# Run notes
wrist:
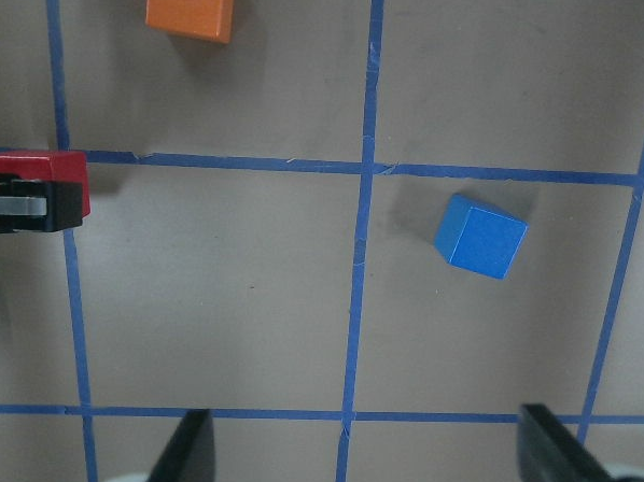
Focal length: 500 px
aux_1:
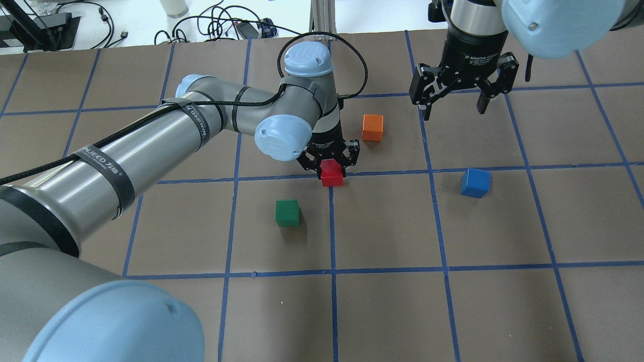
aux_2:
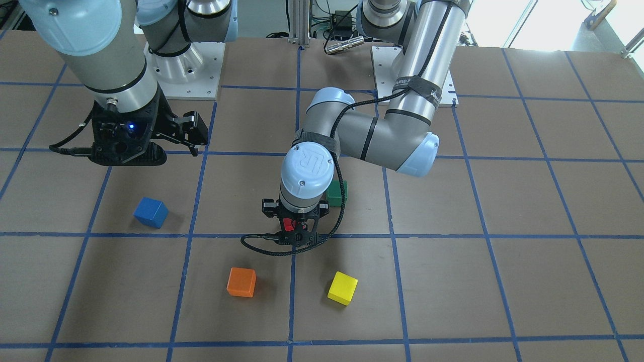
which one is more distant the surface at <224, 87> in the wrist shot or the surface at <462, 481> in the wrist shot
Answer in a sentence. I'd go with the surface at <462, 481> in the wrist shot.
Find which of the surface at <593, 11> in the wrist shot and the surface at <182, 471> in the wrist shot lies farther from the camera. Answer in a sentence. The surface at <593, 11> in the wrist shot is the farther one.
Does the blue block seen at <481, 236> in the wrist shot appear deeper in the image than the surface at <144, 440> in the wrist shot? No.
